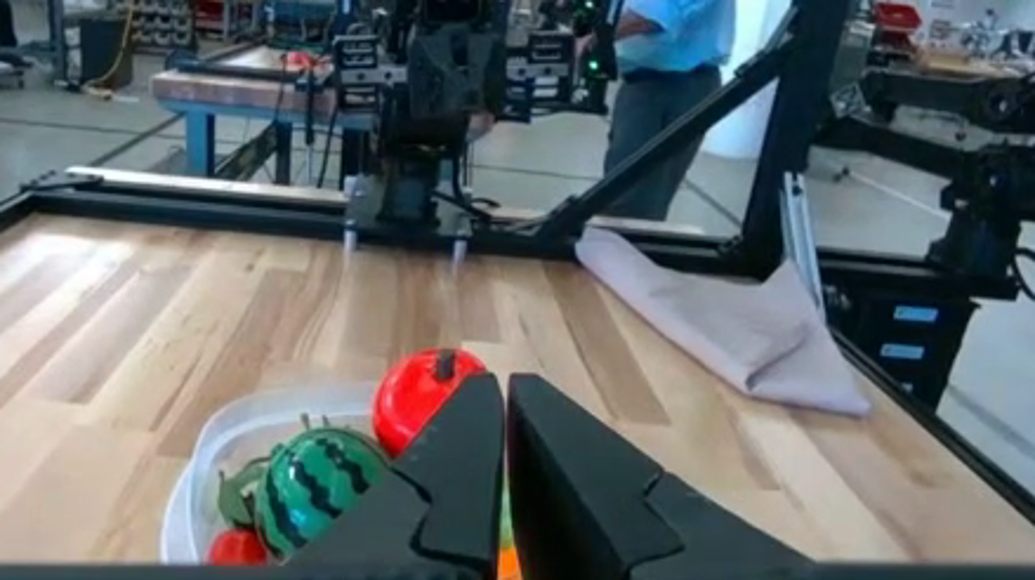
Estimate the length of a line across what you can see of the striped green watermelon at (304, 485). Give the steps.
True size: about 5.4 cm
Edge pixels: (257, 529), (360, 434)
Apparent size = sqrt((360 - 257)^2 + (529 - 434)^2) = 140 px
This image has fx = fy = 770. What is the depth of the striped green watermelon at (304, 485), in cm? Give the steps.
Depth = focal length * true size / apparent size = 770 * 5.4 / 140 = 29.7 cm
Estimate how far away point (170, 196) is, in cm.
79.0
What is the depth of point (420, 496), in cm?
6.9
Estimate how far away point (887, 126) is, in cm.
92.1
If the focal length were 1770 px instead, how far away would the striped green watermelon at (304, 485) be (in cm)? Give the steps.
Depth = focal length * true size / apparent size = 1770 * 5.4 / 140 = 68.3 cm
